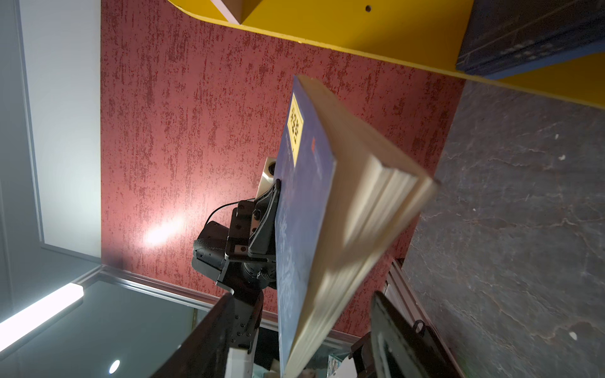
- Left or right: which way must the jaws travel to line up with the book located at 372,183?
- Right.
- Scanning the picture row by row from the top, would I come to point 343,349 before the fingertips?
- No.
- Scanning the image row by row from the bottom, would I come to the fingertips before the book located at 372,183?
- Yes.
